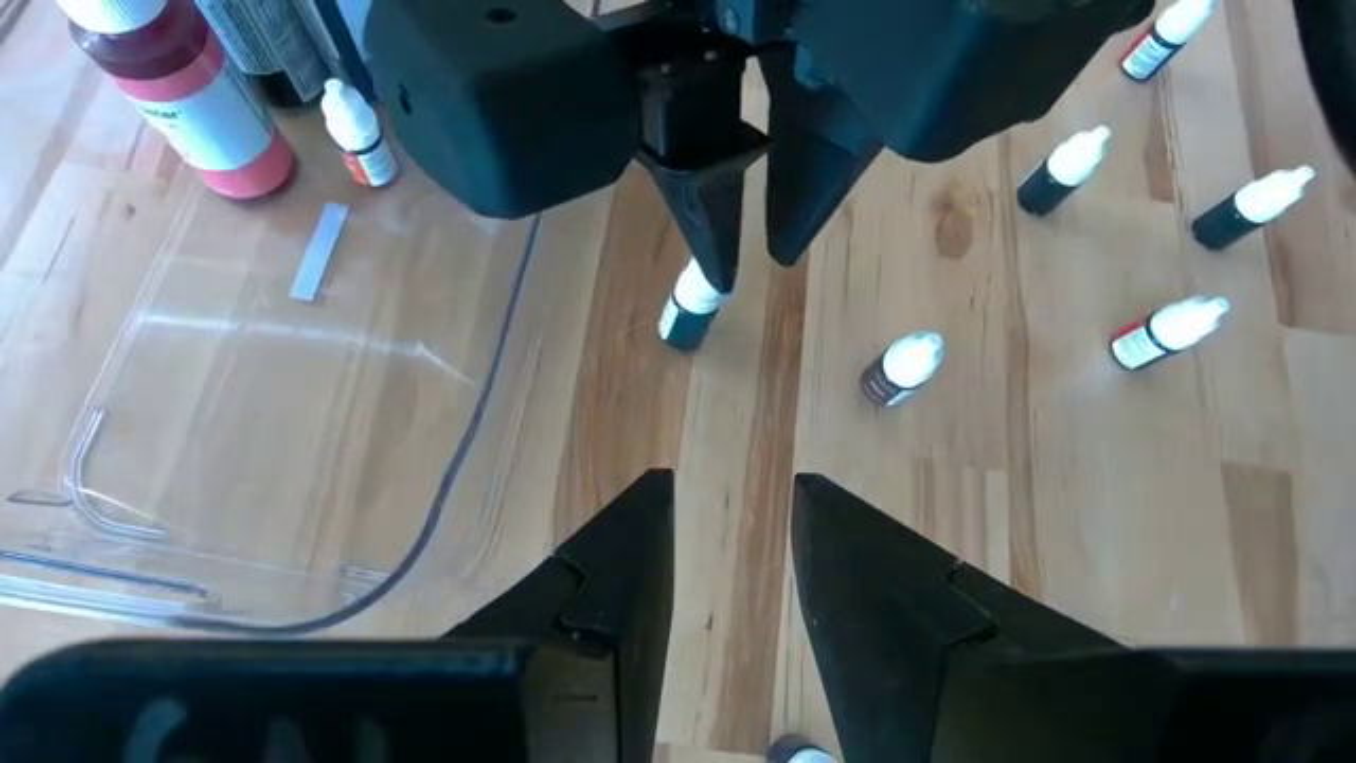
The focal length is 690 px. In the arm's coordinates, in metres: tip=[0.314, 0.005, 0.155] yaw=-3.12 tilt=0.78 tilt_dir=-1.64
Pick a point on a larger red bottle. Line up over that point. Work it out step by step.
Larger red bottle: pixel (149, 41)
Going straight down, the gripper lands at: (673, 615)
Error right in the picture ≈ -0.175 m
Error up in the picture ≈ 0.161 m
Picture right, in the arm's axes = (cos(yaw), sin(yaw)) = (cos(-3.12), sin(-3.12)) = (-1.000, -0.022)
Picture up, in the arm's axes = (-sin(yaw), cos(yaw)) = (0.022, -1.000)
Move = error right × picture right + error up × picture up = -0.175 × (-1.000, -0.022) + 0.161 × (0.022, -1.000) = (0.179, -0.157) m
Goal = tip + move = (0.314, 0.005) + (0.179, -0.157) = (0.493, -0.152) m
Distance to move = √(0.179² + (-0.157)²) = 0.238 m
Lined up before moving (within 0.02 m)? 0.238 ≥ 0.02, so no
